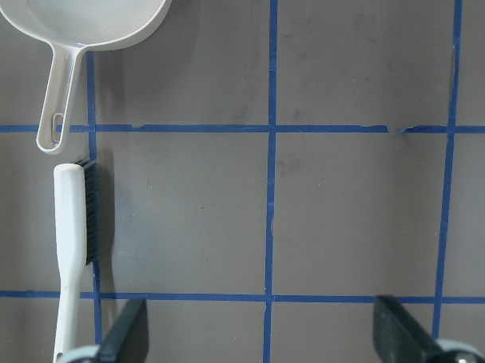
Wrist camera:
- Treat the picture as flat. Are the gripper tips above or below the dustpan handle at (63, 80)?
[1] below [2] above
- [1]
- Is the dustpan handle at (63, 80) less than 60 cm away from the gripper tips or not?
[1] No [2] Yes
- [2]
